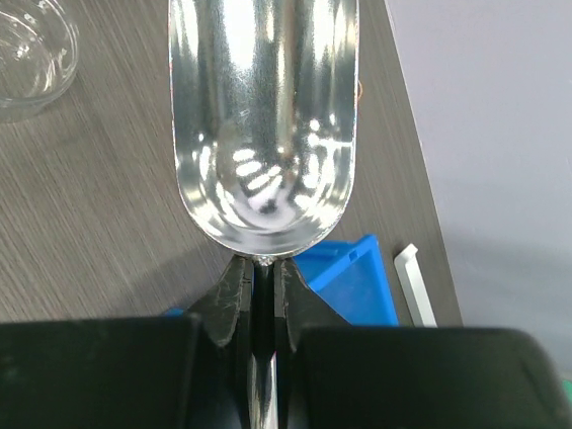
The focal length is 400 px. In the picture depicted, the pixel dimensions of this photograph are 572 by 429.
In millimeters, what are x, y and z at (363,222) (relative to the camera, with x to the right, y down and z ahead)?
(105, 10, 541)

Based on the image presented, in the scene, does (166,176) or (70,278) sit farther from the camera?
(166,176)

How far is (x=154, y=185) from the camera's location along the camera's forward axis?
1.132 ft

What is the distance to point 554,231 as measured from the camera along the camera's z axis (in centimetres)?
56.1

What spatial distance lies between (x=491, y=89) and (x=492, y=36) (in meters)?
0.066

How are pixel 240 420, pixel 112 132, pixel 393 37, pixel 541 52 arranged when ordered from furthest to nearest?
pixel 393 37
pixel 541 52
pixel 112 132
pixel 240 420

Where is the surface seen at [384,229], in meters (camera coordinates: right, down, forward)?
(0.140, 0.021, 0.572)

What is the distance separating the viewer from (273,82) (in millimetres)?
120

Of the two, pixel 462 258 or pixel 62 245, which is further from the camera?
pixel 462 258

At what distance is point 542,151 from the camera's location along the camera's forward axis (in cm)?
53.0

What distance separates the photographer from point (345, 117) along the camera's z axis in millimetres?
127

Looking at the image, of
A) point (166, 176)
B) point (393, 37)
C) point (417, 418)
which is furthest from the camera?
point (393, 37)

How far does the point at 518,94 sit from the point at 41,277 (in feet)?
1.886

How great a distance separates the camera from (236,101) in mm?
121

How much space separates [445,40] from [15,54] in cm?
51.5

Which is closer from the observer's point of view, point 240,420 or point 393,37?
point 240,420

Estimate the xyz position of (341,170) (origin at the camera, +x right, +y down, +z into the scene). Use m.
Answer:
(0.018, -0.014, 0.129)

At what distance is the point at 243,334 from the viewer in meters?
0.087

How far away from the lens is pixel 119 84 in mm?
326

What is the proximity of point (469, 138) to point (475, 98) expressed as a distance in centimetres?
5.8

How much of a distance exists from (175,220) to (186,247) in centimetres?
2.8

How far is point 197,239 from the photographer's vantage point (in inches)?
14.69

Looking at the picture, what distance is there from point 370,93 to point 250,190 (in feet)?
1.563
